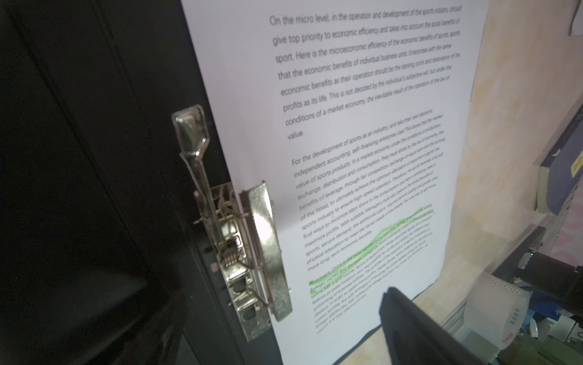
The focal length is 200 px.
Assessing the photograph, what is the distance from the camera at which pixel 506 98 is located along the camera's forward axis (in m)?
0.204

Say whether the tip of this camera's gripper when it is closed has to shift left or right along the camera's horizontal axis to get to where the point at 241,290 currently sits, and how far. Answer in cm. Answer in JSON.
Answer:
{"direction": "left", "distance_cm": 2.3}

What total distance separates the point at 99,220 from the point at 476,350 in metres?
0.672

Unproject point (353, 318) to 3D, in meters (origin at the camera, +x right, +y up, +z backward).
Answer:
(0.064, -0.116, -0.186)

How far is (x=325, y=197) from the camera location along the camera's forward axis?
0.413 feet

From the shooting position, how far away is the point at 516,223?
352 millimetres

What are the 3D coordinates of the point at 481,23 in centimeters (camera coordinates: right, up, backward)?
(14.6, 10.9, -15.0)

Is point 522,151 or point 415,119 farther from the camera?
point 522,151

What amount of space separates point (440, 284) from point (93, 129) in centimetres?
36.6

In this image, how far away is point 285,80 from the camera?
0.308 feet

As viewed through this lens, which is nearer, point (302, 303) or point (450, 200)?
point (302, 303)

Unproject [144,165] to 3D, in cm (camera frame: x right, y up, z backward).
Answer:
(-5.3, 0.6, -7.8)

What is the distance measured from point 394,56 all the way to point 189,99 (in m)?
0.117

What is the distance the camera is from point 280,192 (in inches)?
4.30

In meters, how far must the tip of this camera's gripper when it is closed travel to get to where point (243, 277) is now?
0.028

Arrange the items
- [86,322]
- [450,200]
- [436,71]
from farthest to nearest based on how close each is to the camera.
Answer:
1. [450,200]
2. [436,71]
3. [86,322]

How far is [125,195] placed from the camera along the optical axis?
78 mm

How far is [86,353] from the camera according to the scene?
0.286 feet

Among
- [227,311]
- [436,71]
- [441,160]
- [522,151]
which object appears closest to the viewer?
[227,311]

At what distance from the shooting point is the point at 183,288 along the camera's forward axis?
0.100 m

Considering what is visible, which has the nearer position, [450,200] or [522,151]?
[450,200]

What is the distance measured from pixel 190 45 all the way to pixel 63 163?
0.186ft

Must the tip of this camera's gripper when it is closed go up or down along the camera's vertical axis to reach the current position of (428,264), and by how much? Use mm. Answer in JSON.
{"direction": "down", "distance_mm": 34}

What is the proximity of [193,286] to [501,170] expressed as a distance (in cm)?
35.6

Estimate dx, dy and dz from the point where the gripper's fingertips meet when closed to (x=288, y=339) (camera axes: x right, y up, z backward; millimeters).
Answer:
(4, -57, -55)

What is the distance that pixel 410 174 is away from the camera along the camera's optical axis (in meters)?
0.162

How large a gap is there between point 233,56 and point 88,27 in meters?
0.044
